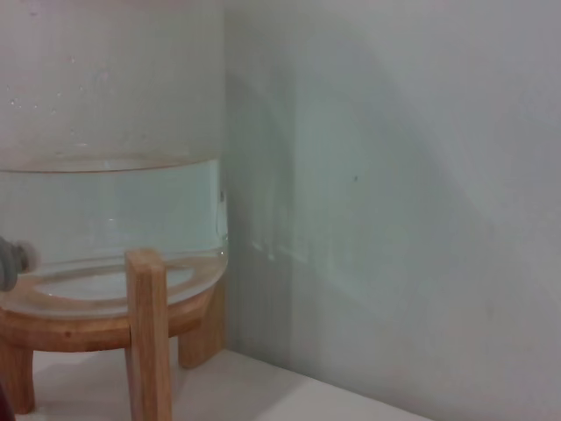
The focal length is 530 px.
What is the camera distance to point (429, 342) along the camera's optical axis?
1.218 feet

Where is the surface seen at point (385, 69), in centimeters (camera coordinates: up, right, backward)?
(9.3, 6.4, -34.5)

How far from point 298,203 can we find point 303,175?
0.023 meters

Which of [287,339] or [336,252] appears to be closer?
[336,252]

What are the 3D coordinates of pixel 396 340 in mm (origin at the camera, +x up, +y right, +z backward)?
(-92, 79, -384)

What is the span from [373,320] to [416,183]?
10.8cm

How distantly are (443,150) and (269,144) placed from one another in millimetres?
132

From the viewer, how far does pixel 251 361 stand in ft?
1.469

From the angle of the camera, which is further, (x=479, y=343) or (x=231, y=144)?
(x=231, y=144)

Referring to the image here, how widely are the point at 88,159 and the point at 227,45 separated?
6.94 inches

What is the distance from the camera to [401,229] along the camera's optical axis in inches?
14.32

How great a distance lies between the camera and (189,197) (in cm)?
30.2

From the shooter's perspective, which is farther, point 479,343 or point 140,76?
point 479,343

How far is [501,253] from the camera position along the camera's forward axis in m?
0.332

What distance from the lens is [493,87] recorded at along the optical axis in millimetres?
313

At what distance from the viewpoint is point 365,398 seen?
395mm

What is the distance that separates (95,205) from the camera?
0.917 feet
